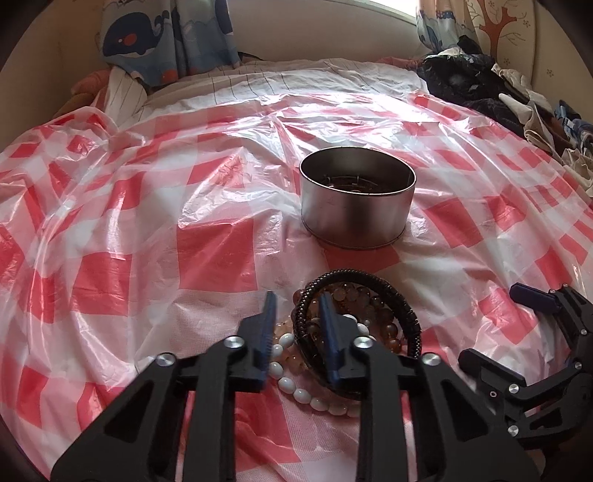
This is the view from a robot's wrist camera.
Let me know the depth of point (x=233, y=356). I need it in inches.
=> 2.8 in.
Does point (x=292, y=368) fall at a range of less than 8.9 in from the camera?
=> Yes.
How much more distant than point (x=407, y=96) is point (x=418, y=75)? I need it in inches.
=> 8.4 in.
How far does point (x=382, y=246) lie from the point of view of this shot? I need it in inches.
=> 6.8 in.
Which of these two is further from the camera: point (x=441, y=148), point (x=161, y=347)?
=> Point (x=441, y=148).
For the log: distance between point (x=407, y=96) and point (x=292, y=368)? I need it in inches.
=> 28.7 in.
